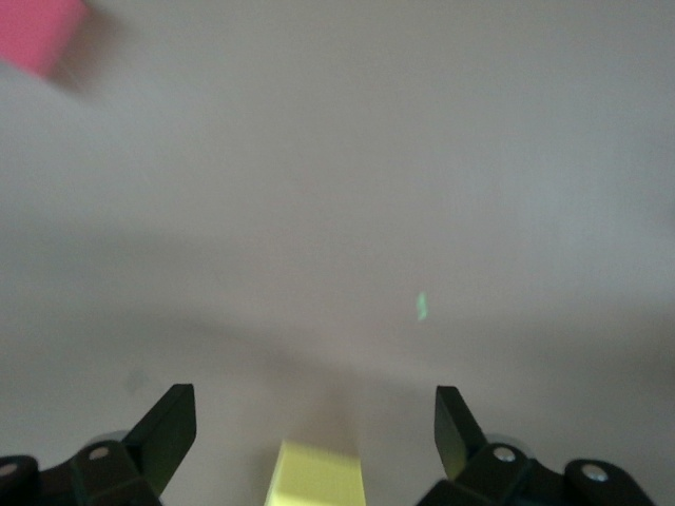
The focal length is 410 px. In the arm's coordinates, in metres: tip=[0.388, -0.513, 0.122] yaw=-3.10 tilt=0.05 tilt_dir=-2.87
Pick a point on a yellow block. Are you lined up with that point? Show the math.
Yellow block: pixel (314, 478)
Where the gripper would land: (318, 329)
Error right in the picture ≈ -0.005 m
Error up in the picture ≈ -0.098 m
Picture right, in the arm's axes = (cos(yaw), sin(yaw)) = (cos(-3.10), sin(-3.10)) = (-0.999, -0.042)
Picture up, in the arm's axes = (-sin(yaw), cos(yaw)) = (0.042, -0.999)
Move = error right × picture right + error up × picture up = -0.005 × (-0.999, -0.042) + (-0.098) × (0.042, -0.999) = (0.001, 0.098) m
Goal = tip + move = (0.388, -0.513) + (0.001, 0.098) = (0.389, -0.415) m
Distance to move = √(0.001² + 0.098²) = 0.098 m
Lined up (within 0.02 m)? 0.098 ≥ 0.02, so no
